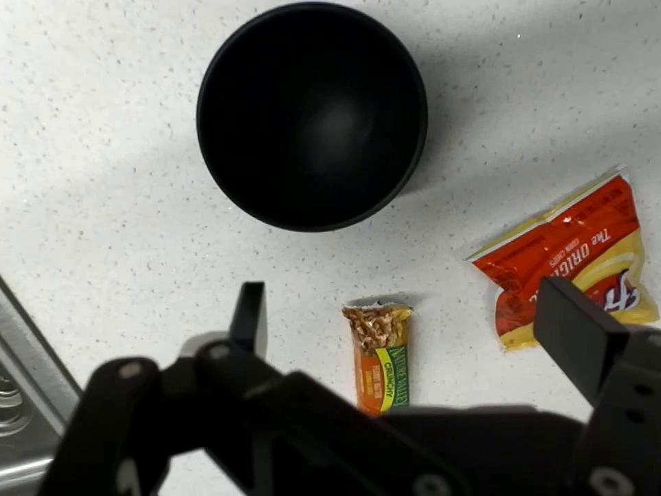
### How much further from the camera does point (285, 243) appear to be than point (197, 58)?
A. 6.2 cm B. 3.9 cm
A

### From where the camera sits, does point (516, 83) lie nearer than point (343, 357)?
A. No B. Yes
B

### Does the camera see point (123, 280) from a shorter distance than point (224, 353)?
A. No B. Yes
A

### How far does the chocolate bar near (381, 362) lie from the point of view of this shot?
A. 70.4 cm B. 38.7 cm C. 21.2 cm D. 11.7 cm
B

